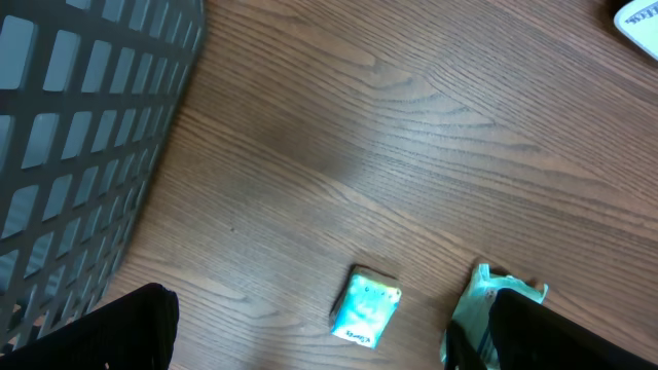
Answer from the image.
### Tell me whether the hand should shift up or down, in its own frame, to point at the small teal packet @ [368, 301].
down

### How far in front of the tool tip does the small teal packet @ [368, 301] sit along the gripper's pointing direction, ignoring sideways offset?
0.181 m

